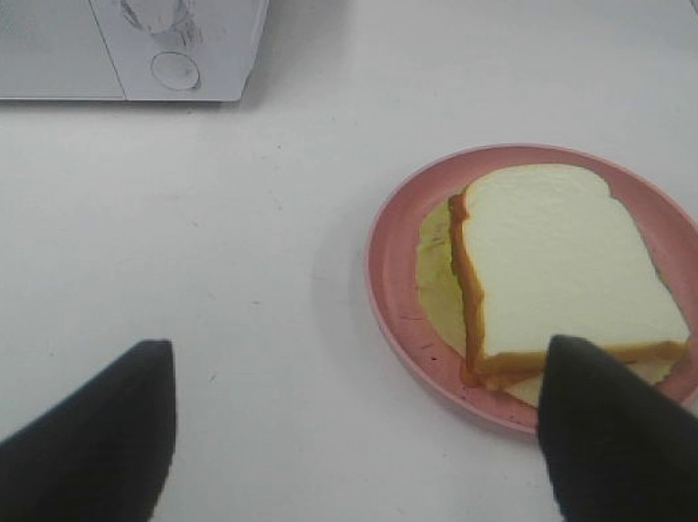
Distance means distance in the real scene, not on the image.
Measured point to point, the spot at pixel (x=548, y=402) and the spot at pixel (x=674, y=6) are 61 cm apart.
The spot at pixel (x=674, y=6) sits 61 cm from the camera.
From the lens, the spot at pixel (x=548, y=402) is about 12 cm away.
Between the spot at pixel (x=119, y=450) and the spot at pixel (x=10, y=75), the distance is 51 cm.
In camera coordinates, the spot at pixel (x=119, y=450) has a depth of 10 cm.
